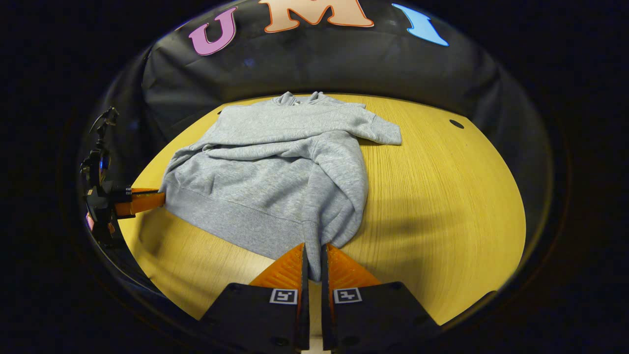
What's the distance from my viewpoint to pixel 400,117? Answer in a sentence. It's roughly 0.313 m from the lens.
What's the distance from my viewpoint to pixel 216,157? Answer in a sentence. It's roughly 0.250 m from the lens.
What's the distance from my viewpoint to pixel 419,241? Answer in a sentence. It's roughly 0.130 m from the lens.
What's the distance from my viewpoint to pixel 342,67? Answer in a sentence. It's roughly 0.372 m from the lens.
What's the distance from my viewpoint to pixel 374,184? Answer in a sentence. It's roughly 0.189 m from the lens.
What's the distance from my viewpoint to pixel 339,280? Answer in a sentence. It's roughly 0.080 m from the lens.
Tell me the distance from the camera to pixel 230,197. Tell me briefly. Depth: 0.185 m.
